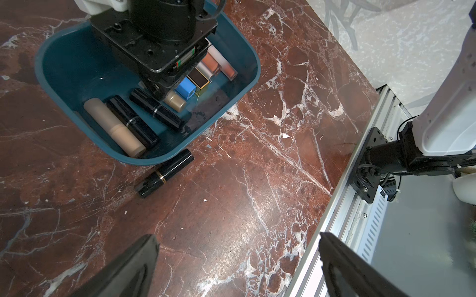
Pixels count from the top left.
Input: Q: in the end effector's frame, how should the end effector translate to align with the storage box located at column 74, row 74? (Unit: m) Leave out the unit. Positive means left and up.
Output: (+0.194, +0.071)
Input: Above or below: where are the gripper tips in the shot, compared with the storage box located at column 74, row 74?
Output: below
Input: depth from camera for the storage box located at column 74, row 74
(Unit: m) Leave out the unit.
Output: 0.200
